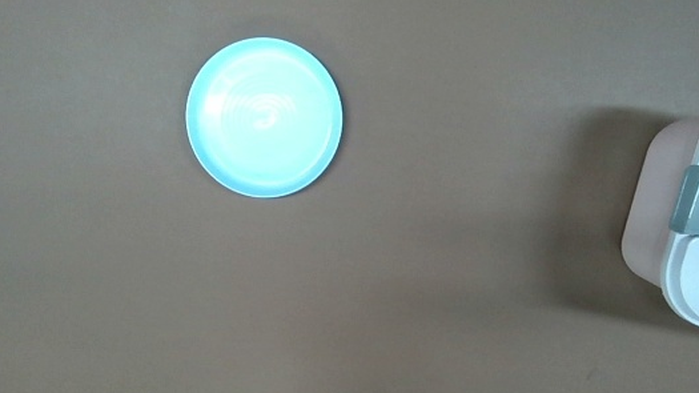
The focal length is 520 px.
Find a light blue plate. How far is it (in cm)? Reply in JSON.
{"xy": [262, 115], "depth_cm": 61.4}
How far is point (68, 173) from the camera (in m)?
0.64
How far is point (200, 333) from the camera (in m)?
0.67
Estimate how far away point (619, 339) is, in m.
0.67
